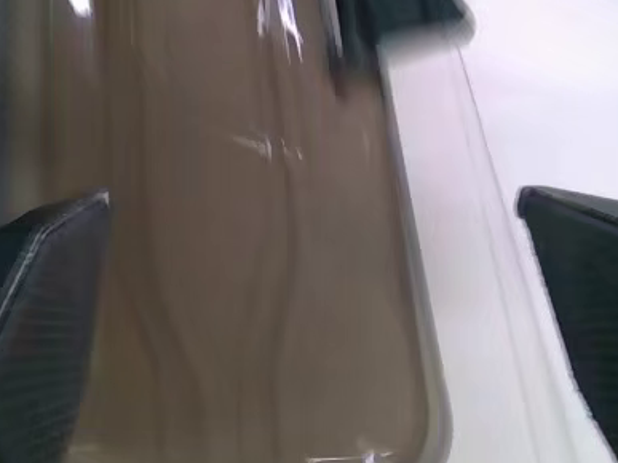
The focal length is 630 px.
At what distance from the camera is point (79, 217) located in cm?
8.2

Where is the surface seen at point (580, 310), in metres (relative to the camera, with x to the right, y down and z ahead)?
(0.036, 0.010, 0.091)

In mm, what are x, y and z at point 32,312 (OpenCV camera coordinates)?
(-30, 9, 66)

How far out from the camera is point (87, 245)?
0.280 feet

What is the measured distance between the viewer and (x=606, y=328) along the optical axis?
0.278 feet

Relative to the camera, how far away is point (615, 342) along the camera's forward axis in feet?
0.27

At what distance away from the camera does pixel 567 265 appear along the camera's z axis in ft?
0.31

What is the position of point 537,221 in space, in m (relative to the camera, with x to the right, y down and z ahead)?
(0.035, -0.002, 0.103)

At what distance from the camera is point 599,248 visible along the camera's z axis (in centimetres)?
8.5

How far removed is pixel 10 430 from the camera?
6.2 cm

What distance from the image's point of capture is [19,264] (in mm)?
66

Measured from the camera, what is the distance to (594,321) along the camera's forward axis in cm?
8.7
